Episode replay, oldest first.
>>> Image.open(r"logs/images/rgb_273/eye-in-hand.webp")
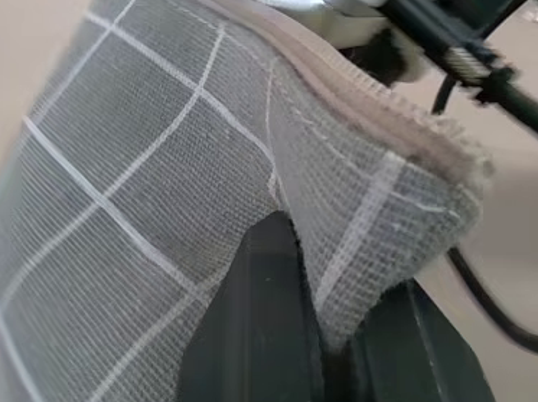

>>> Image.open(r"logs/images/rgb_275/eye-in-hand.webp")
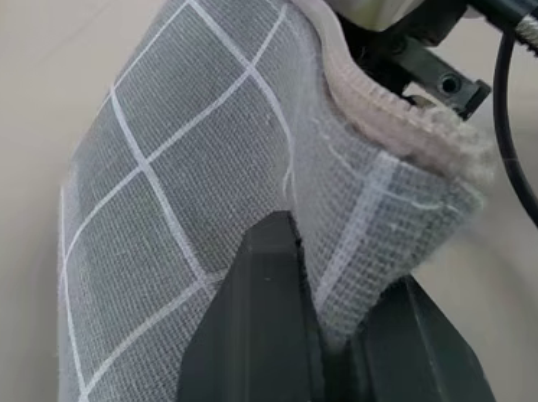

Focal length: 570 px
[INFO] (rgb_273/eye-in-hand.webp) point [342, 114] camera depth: 7.0 cm
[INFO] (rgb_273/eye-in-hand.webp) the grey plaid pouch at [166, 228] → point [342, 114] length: 5.6 cm
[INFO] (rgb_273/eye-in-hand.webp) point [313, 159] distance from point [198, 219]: 4.5 cm
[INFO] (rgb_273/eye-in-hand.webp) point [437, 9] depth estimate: 12.1 cm
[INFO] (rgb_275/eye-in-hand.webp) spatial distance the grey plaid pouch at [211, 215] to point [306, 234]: 4.4 cm
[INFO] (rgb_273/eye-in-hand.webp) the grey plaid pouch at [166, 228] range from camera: 11.4 cm
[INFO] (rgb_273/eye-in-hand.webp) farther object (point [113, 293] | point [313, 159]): Point [113, 293]
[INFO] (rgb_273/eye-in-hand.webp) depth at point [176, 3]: 13.6 cm
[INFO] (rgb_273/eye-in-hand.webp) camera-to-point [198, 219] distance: 11.2 cm
